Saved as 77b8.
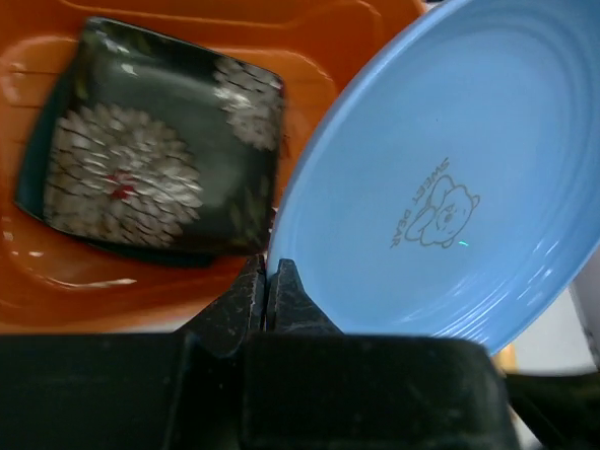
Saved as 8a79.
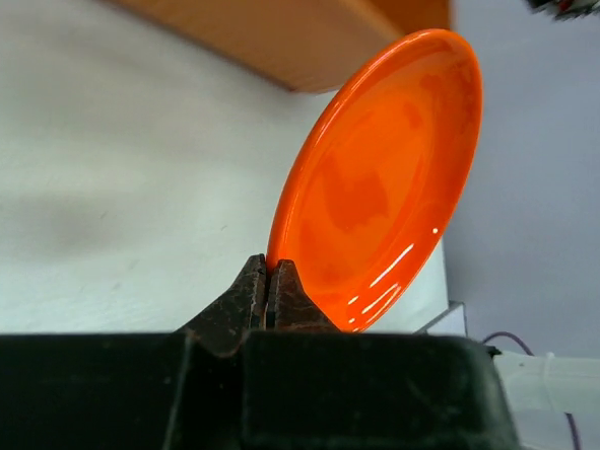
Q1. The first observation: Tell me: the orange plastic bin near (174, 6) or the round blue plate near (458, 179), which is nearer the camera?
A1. The round blue plate, it seems.

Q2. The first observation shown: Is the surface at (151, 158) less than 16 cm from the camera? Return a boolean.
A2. False

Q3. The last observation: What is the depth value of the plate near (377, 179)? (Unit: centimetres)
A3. It's roughly 20.8 cm from the lens.

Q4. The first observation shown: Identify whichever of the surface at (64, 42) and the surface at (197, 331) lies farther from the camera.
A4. It's the surface at (64, 42).

